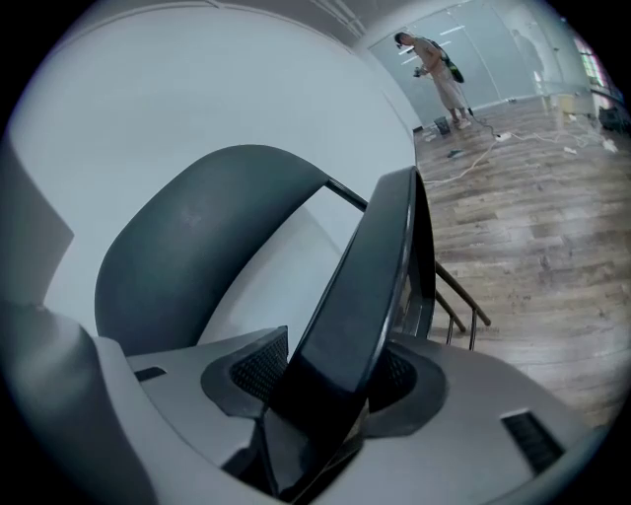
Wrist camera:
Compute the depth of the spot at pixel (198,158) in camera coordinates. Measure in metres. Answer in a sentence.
Measured from the camera, the spot at pixel (198,158) is 0.204 m away.
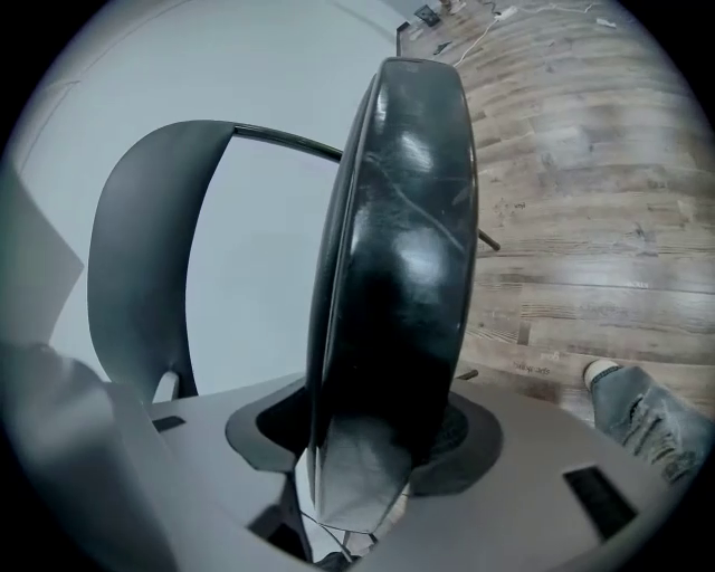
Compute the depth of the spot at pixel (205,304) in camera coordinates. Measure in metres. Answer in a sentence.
Measured from the camera, the spot at pixel (205,304) is 0.419 m away.
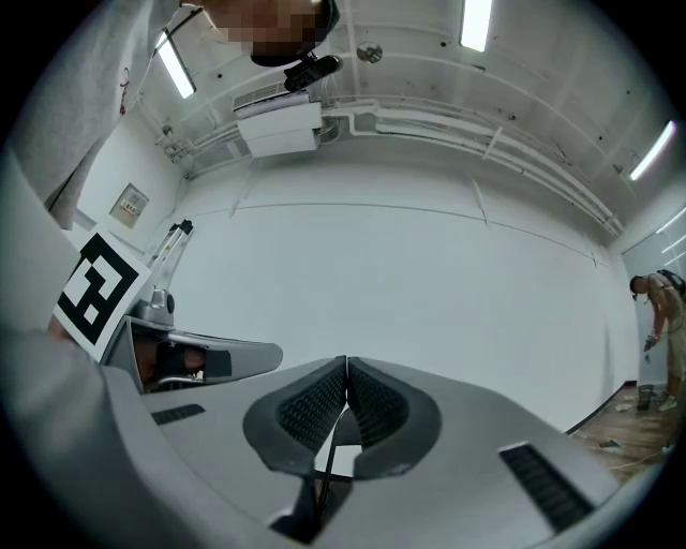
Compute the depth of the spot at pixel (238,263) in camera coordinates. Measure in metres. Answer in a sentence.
Measured from the camera, the spot at pixel (238,263) is 1.210 m away.
